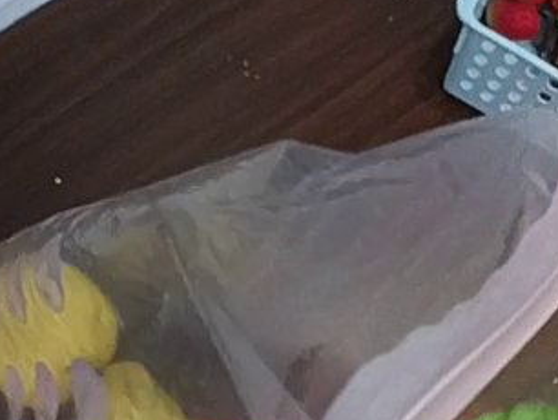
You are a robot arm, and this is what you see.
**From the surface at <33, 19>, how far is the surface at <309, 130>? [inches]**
8.7

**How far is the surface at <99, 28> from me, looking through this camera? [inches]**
16.2

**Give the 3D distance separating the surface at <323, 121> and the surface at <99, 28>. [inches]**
6.8

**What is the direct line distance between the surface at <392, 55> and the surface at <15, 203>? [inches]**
10.6

